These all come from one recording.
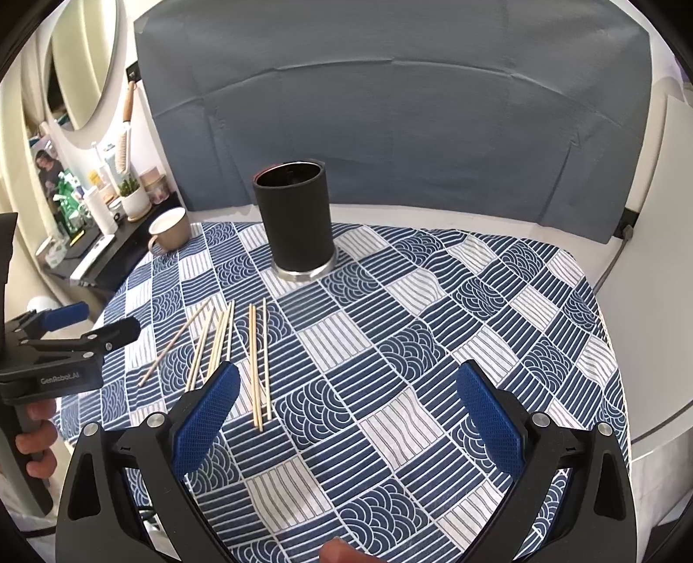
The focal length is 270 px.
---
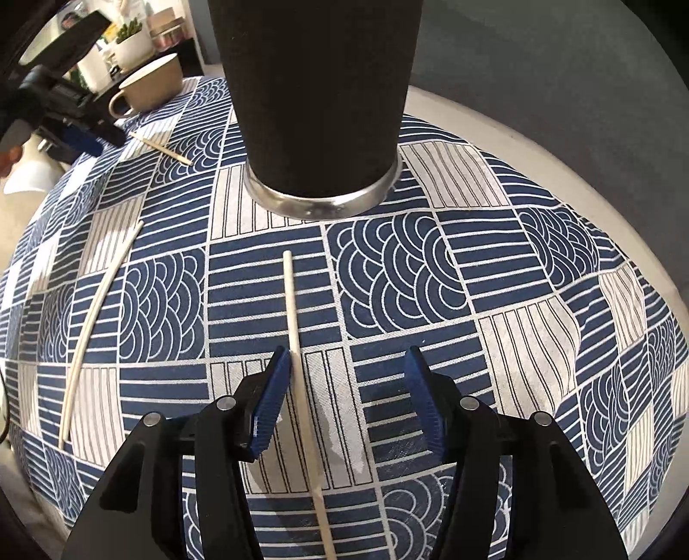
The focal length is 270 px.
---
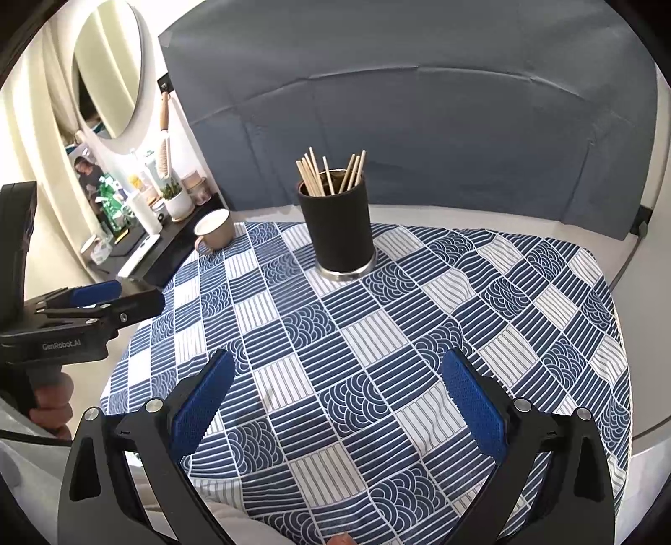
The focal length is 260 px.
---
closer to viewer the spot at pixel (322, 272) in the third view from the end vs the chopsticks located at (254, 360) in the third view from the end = chopsticks located at (254, 360) in the third view from the end
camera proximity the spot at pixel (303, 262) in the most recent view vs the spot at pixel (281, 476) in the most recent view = spot at pixel (281, 476) in the most recent view
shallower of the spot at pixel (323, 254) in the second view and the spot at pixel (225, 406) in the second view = spot at pixel (225, 406) in the second view
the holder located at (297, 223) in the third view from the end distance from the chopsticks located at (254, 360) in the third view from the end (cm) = 19
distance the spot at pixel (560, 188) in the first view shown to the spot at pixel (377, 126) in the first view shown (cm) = 40
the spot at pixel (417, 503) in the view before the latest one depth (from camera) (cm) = 10
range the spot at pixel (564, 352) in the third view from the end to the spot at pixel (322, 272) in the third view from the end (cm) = 41
